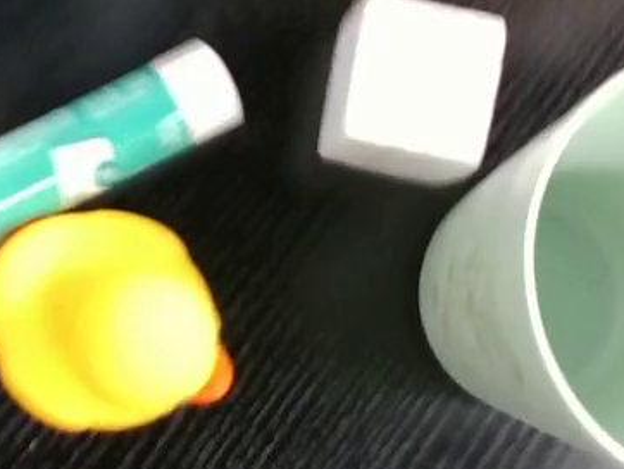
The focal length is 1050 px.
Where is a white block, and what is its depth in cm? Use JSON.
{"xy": [414, 81], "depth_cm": 23.0}
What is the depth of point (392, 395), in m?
0.26
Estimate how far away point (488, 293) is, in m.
0.19
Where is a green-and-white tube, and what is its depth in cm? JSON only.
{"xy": [54, 166], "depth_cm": 22.6}
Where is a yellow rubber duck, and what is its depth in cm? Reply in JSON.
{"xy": [95, 321], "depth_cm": 20.4}
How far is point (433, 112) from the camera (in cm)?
23.1
